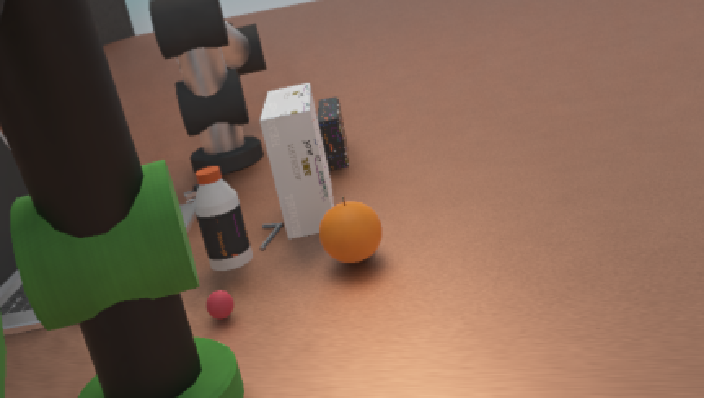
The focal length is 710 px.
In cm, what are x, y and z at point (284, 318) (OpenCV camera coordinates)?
(-7.2, 12.4, 73.5)

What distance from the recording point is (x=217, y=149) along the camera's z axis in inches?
51.27

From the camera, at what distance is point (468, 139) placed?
119.6 cm

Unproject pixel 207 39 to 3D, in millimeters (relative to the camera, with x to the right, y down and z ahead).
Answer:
(-251, -273, 1191)

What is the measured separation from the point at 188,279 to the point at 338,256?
0.288m

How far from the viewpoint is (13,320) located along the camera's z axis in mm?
834

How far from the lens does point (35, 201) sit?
0.503 m

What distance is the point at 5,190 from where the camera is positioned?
1027mm

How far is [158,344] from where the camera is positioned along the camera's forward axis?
55.6 centimetres

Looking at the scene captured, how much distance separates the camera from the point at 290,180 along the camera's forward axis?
0.907 meters

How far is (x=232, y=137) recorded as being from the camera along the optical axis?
1.303 metres

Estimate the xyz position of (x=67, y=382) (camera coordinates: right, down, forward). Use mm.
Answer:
(-284, 181, 699)

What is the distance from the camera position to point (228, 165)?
1284 mm
